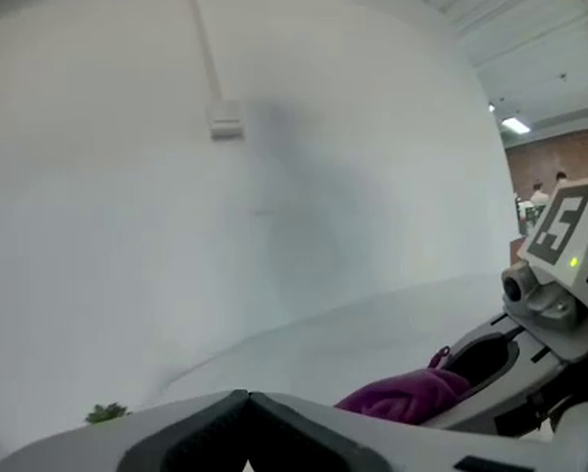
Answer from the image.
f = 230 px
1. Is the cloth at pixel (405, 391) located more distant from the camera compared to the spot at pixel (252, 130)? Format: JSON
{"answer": false}
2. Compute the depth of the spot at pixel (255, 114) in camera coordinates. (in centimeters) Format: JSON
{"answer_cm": 64.3}
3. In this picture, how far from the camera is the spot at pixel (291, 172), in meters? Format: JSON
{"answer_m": 0.673}
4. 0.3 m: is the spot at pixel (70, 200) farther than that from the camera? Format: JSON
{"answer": true}
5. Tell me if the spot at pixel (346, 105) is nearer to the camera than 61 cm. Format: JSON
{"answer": false}
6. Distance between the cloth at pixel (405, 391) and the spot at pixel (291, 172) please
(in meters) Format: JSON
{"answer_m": 0.616}
